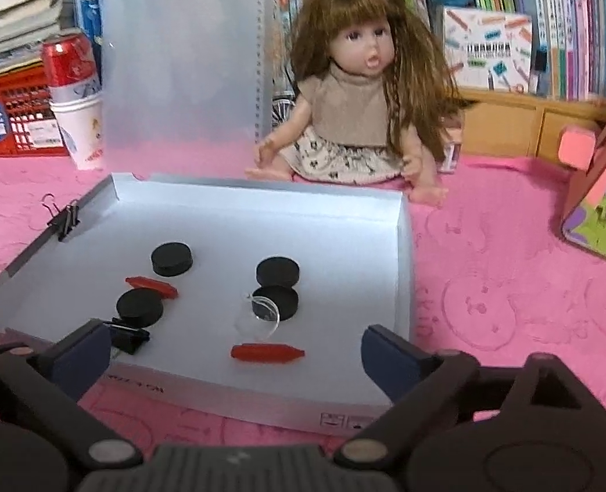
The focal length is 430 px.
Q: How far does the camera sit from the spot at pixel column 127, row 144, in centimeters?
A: The depth is 49.4 cm.
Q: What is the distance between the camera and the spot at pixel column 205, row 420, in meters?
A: Roughly 0.230 m.
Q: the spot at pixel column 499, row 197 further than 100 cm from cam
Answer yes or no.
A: No.
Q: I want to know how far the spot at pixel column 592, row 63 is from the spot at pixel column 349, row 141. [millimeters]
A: I'd say 371 mm.
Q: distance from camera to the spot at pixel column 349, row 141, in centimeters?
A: Its depth is about 45.7 cm.
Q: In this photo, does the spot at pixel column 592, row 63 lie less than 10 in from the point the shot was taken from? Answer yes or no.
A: No.
